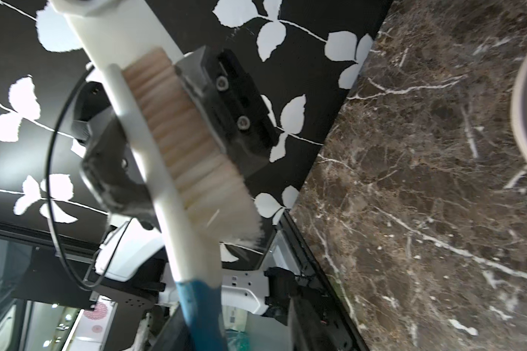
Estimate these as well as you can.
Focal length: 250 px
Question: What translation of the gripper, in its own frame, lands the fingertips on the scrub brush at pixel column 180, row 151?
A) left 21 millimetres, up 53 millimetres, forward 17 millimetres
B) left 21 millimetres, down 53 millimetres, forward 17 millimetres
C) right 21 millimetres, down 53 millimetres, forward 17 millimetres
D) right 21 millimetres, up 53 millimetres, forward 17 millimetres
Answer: A

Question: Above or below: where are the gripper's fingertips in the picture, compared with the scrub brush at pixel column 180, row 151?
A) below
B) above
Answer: A

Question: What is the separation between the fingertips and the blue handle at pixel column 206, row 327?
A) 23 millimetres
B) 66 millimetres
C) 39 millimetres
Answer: A

